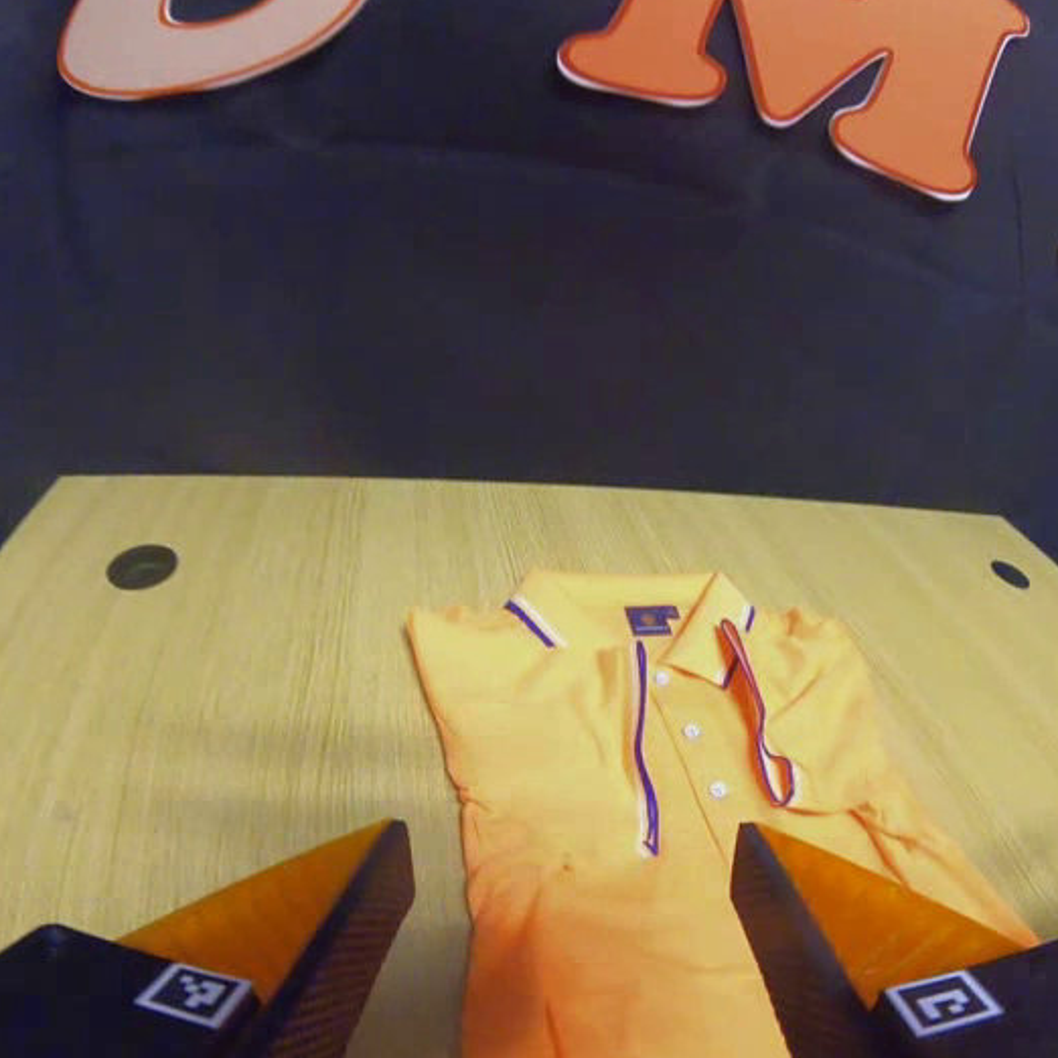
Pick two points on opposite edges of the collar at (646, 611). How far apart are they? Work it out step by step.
Physical span ≈ 13.5 cm
Endpoints: (524, 583), (718, 628)
Span in pixels = √((718 − 524)² + (628 − 583)²) = 199 px
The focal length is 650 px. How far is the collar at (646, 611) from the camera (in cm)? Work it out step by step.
Depth = focal length × physical span ÷ span in pixels = 650 × 13.5 ÷ 199 = 44.1 cm
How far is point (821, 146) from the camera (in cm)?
37.7
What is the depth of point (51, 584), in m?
0.355
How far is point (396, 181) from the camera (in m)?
0.367
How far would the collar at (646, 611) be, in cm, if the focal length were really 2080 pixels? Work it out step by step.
Depth = focal length × physical span ÷ span in pixels = 2080 × 13.5 ÷ 199 = 141.1 cm
